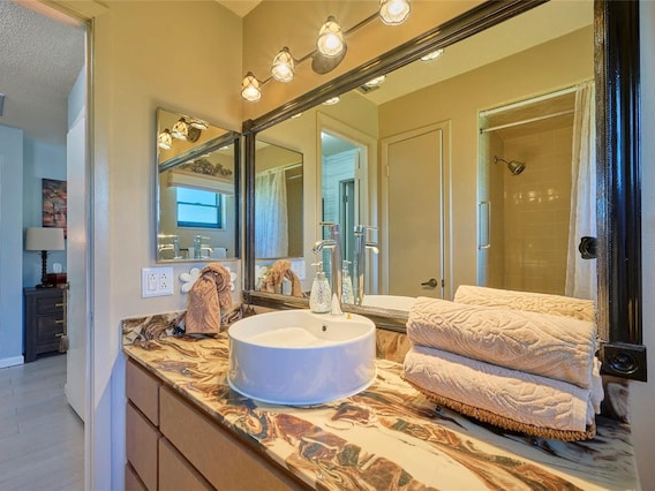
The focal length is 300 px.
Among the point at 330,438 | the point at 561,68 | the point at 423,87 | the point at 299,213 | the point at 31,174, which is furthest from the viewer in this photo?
the point at 31,174

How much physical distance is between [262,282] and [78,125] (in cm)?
175

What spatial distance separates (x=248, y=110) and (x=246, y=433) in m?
1.53

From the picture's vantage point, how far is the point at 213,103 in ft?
5.02

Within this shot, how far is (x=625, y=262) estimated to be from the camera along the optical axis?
2.17 feet

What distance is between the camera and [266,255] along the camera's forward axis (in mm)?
1588

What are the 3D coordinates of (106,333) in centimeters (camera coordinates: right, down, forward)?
(-87, 34, 116)

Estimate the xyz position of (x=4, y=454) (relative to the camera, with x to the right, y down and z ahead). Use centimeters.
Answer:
(-190, 123, 173)

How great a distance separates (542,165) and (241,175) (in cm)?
135

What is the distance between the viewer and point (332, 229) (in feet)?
4.11

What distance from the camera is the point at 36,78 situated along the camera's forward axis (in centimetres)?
214

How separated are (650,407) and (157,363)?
1299 mm

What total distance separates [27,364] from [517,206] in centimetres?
444

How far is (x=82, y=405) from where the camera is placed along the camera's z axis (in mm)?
2023

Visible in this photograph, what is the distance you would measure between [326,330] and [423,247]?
0.45 meters

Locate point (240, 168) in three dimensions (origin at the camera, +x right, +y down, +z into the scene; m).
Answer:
(-0.48, -0.42, 1.65)

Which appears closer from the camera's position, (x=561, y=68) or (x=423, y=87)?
(x=561, y=68)

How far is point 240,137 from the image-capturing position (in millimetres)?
1650

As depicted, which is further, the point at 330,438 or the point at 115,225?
the point at 115,225

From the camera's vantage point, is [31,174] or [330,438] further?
[31,174]

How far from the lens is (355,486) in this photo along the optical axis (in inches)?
19.1

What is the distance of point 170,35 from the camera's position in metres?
1.36

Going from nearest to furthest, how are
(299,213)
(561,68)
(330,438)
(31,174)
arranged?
1. (330,438)
2. (561,68)
3. (299,213)
4. (31,174)
